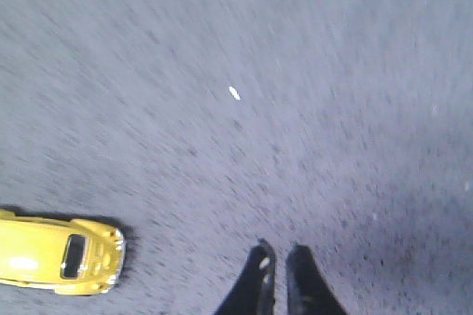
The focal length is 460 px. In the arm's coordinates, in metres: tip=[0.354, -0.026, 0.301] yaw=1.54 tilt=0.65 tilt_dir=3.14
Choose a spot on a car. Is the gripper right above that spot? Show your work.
Car: pixel (73, 257)
Going straight down, the gripper lands at: (288, 288)
Error right in the picture ≈ -0.129 m
Error up in the picture ≈ 0.022 m
Picture right, in the arm's axes = (cos(yaw), sin(yaw)) = (cos(1.54), sin(1.54)) = (0.031, 1.000)
Picture up, in the arm's axes = (-sin(yaw), cos(yaw)) = (-1.000, 0.031)
Move = error right × picture right + error up × picture up = -0.129 × (0.031, 1.000) + 0.022 × (-1.000, 0.031) = (-0.026, -0.128) m
Target = tip + move = (0.354, -0.026) + (-0.026, -0.128) = (0.328, -0.154) m
Distance to move = √((-0.026)² + (-0.128)²) = 0.131 m
Lined up (within 0.02 m)? 0.131 ≥ 0.02, so no
